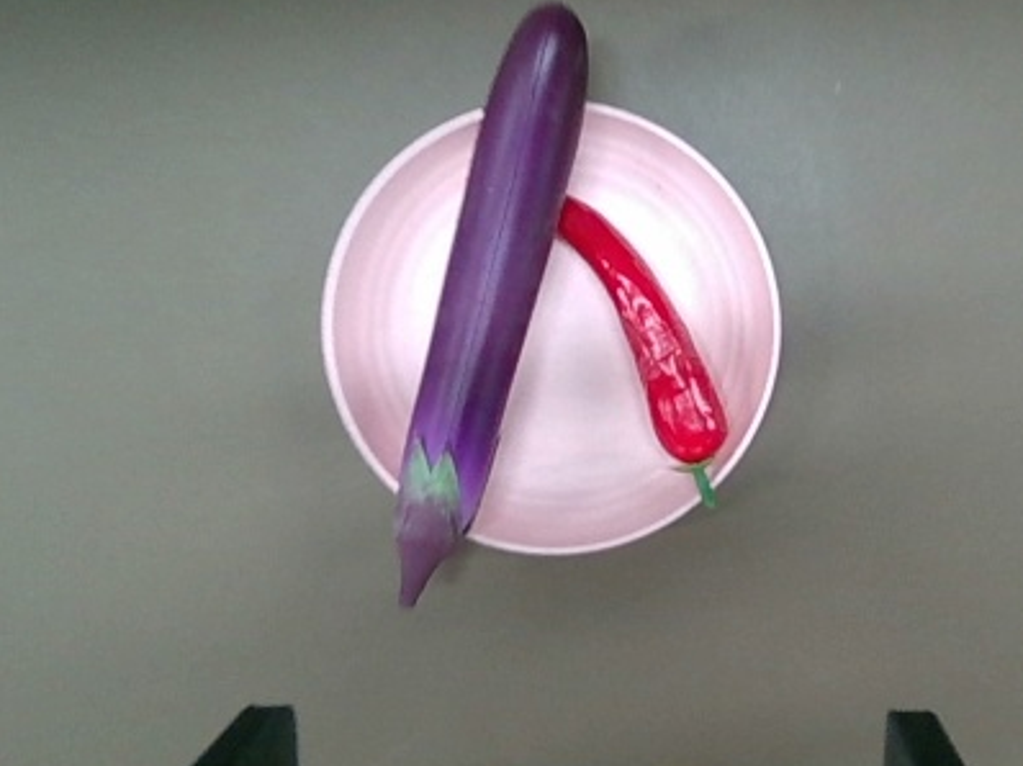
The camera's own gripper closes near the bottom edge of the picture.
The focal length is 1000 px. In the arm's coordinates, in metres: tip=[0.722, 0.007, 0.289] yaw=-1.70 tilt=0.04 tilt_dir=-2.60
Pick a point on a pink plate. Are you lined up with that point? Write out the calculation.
Pink plate: pixel (584, 481)
Where the gripper would land: (619, 411)
Offset right in the picture ≈ -0.017 m
Offset up in the picture ≈ -0.031 m
Picture right, in the arm's axes = (cos(yaw), sin(yaw)) = (cos(-1.70), sin(-1.70)) = (-0.129, -0.992)
Picture up, in the arm's axes = (-sin(yaw), cos(yaw)) = (0.992, -0.129)
Move = offset right × picture right + offset up × picture up = -0.017 × (-0.129, -0.992) + (-0.031) × (0.992, -0.129) = (-0.029, 0.021) m
Goal = tip + move = (0.722, 0.007) + (-0.029, 0.021) = (0.693, 0.028) m
Distance to move = √((-0.029)² + 0.021²) = 0.036 m
Lined up (within 0.02 m)? 0.036 ≥ 0.02, so no
